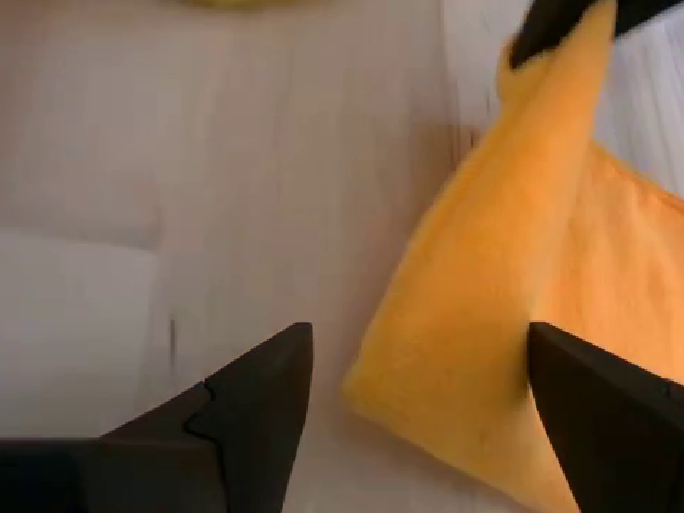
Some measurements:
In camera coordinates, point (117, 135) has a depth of 4.6 in.
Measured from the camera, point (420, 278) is 4.4 in away.
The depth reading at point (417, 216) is 6.0 in.
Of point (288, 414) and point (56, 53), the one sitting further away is point (56, 53).
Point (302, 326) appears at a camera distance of 4.1 in.
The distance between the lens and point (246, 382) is 2.9 in.
